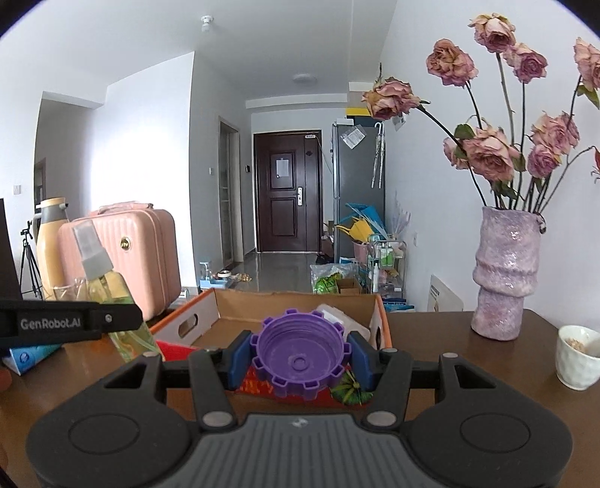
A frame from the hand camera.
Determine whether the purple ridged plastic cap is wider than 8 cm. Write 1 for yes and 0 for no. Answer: 0
